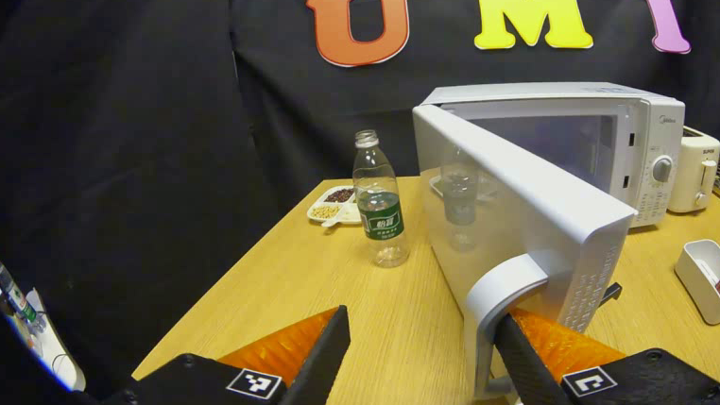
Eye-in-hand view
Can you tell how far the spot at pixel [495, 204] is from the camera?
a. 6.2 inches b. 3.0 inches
a.
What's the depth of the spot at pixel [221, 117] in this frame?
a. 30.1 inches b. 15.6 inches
a.
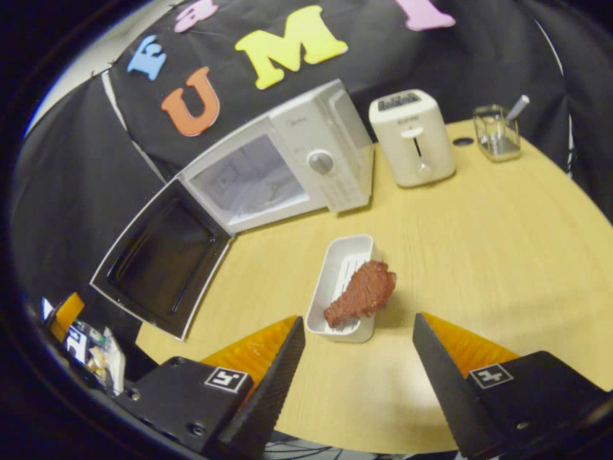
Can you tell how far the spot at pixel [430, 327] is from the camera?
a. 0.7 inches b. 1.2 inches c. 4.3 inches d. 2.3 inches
c.
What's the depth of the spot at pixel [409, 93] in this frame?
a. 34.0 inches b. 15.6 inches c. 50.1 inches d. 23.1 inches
b.
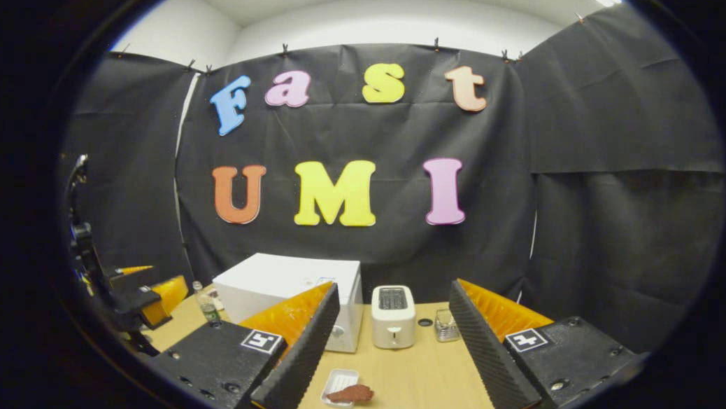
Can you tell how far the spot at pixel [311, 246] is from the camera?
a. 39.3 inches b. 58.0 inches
a.
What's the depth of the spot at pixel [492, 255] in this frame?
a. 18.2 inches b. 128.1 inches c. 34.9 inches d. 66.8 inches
c.
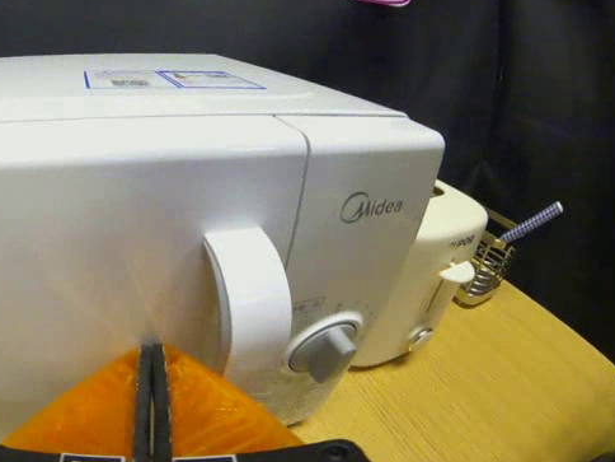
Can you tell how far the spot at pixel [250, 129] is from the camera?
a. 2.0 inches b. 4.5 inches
b.
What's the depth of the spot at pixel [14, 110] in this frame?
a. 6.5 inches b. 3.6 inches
b.
